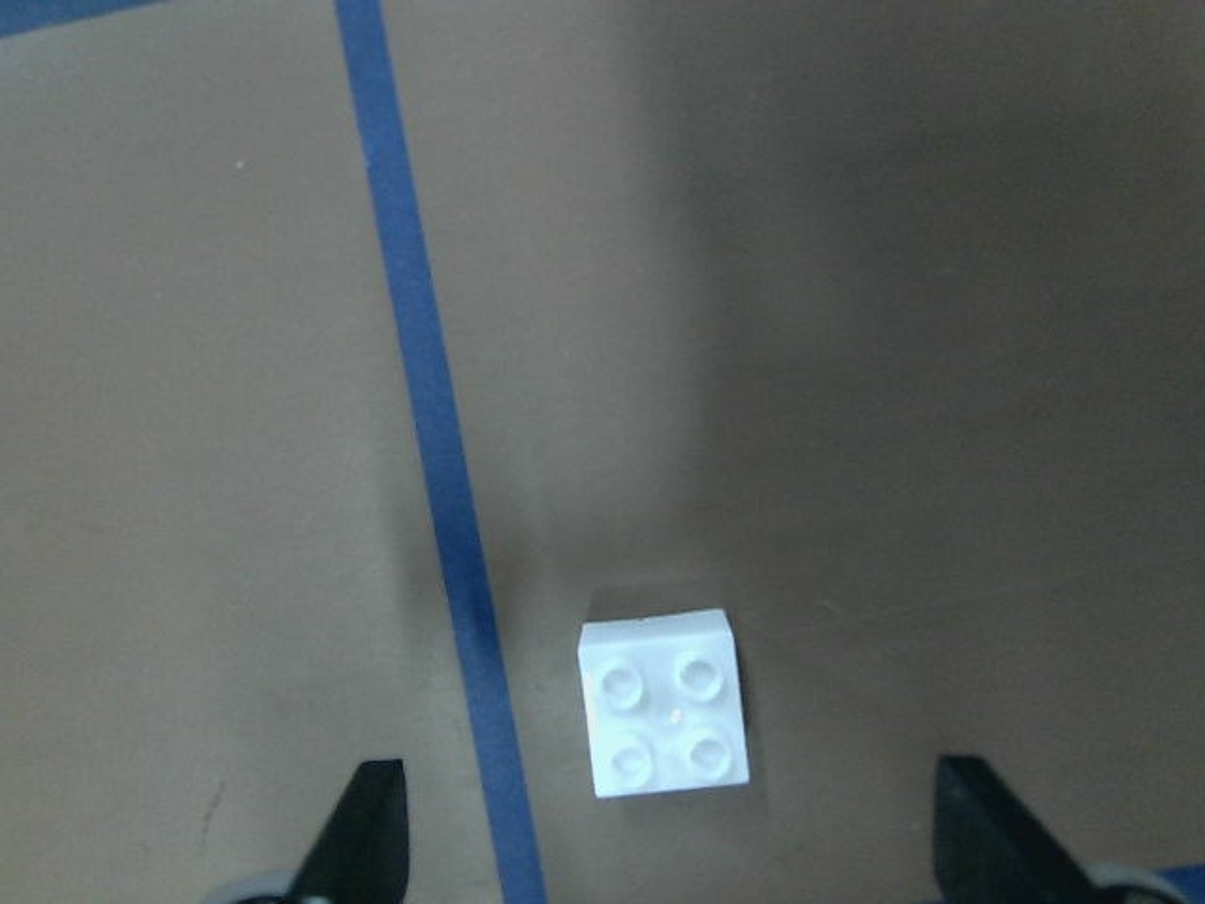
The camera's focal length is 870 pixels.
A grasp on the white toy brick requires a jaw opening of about 32 mm.
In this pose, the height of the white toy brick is 22 mm.
